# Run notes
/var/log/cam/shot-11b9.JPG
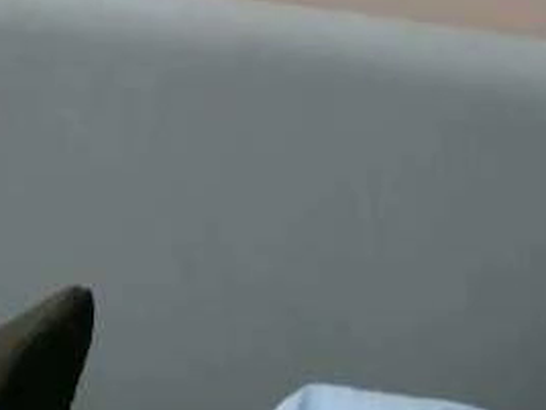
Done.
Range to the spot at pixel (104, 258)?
76.8 centimeters
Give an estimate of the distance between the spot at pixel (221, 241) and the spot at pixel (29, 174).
21.7 centimeters
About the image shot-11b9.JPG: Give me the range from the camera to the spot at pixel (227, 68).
74.1 centimeters
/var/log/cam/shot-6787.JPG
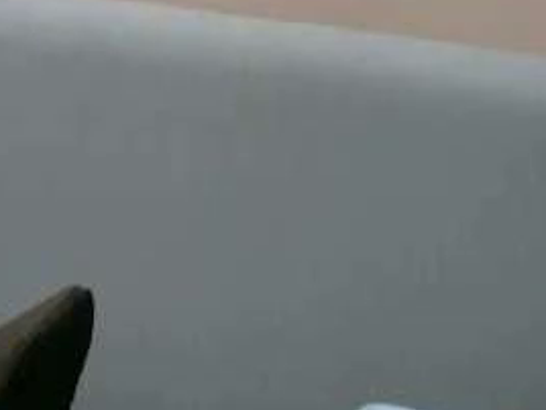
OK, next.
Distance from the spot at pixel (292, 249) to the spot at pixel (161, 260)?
15.3 centimeters
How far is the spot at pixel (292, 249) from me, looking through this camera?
77.6 centimeters
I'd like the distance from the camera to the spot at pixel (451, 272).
76.9 centimeters
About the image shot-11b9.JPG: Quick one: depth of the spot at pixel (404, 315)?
78.4 centimeters
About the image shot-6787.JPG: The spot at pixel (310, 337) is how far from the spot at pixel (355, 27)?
30.1 centimeters
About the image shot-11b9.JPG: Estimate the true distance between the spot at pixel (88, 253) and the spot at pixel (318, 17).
32.7 centimeters
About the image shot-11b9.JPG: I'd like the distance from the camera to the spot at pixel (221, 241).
76.6 centimeters
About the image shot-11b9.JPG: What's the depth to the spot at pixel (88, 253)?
76.7 centimeters
